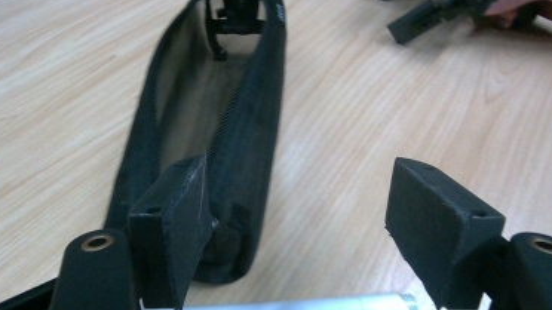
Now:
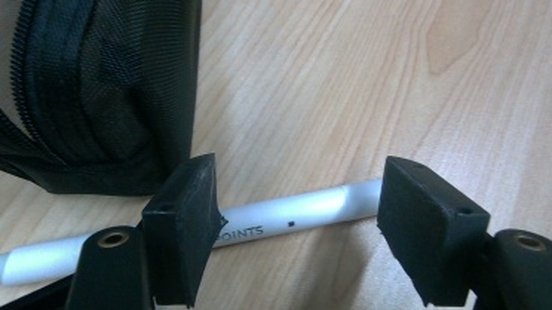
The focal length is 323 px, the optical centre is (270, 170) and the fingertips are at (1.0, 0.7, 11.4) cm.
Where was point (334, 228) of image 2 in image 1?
out of view
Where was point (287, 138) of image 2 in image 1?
[321, 252]
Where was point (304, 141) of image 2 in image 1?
[334, 256]
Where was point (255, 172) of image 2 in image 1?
[296, 276]
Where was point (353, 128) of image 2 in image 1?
[370, 250]
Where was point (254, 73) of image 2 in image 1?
[301, 199]
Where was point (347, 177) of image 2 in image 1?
[363, 289]
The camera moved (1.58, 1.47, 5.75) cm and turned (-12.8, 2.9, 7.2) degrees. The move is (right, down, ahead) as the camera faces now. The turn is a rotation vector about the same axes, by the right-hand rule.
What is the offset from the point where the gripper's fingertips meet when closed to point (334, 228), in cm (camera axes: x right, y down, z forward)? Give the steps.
Match in image 1: out of view, so can't triangulate
Estimated depth ≈ 11.9 cm
Right of the camera = (x - centre x) · depth / focal length = (334 - 270) · 11.9 / 323 = 2.4 cm
Down from the camera = (y - centre y) · depth / focal length = (228 - 170) · 11.9 / 323 = 2.1 cm
Offset = (right, down, depth) - fingertips = (2.4, 2.1, 11.9) - (1.0, 0.7, 11.4) = (1.4, 1.4, 0.5) cm
Between the fingers? maybe
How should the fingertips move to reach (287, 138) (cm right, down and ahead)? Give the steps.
Match in image 1: (321, 252)
Lens distortion: small
With the camera's turn undone = (321, 252) rotated by (12.8, -2.9, -7.2) degrees = (308, 172)
Disparity in y = 172 - 138 = 34 px
Pixels from centre = 172 - 170 = 2 px
Depth = (focal length · move down - pixels from centre · move ahead) / disparity = (323 · 1.47 - 2 · 5.75) / 34 = (474.81 - 11.5) / 34 = 463.31 / 34 = 13.6 cm
Right of the camera = (x - centre x) · depth / focal length = (287 - 270) · 13.6 / 323 = 0.7 cm
Down from the camera = (y - centre y) · depth / focal length = (138 - 170) · 13.6 / 323 = -1.3 cm
Offset = (right, down, depth) - fingertips = (0.7, -1.3, 13.6) - (1.0, 0.7, 11.4) = (-0.3, -2.0, 2.2) cm
Between the fingers? no
